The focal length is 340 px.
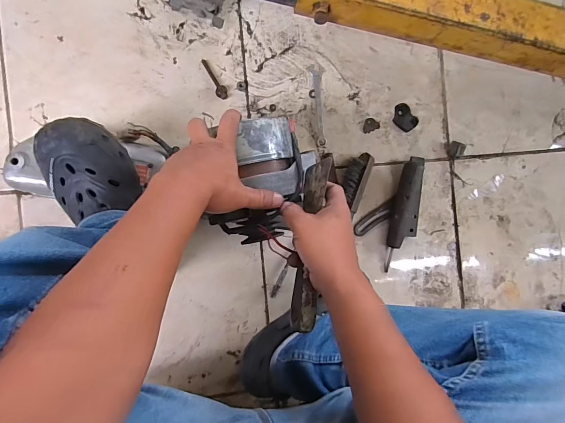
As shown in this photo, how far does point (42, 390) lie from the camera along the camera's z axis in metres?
0.167

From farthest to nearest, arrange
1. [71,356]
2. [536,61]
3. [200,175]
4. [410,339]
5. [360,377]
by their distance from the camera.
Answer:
1. [536,61]
2. [410,339]
3. [200,175]
4. [360,377]
5. [71,356]

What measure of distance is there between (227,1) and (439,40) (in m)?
0.381

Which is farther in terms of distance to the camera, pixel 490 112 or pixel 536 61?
pixel 490 112

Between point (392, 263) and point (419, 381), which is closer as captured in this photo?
point (419, 381)

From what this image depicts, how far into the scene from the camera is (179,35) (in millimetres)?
611

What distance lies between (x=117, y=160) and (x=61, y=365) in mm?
353

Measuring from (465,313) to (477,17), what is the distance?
0.435 meters

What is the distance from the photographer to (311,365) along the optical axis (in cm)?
47.8

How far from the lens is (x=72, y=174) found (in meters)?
0.453

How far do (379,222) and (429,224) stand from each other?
4.39 inches

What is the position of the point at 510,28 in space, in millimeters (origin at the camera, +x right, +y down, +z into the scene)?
(351, -282, 521)

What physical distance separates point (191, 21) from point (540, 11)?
57.4 centimetres

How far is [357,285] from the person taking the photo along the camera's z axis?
311 millimetres

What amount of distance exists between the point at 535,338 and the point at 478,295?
1.384 ft

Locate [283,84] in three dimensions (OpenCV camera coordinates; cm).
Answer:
(0.1, -24.1, 64.3)

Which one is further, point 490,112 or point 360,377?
point 490,112

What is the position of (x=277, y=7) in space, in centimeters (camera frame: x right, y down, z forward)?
(-1.0, -38.3, 63.7)

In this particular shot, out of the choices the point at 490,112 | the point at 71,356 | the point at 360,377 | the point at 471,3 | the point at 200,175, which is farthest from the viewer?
the point at 490,112

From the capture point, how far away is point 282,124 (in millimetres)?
439

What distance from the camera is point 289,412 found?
392 millimetres

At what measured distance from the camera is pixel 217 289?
0.633 metres

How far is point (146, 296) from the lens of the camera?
9.12 inches
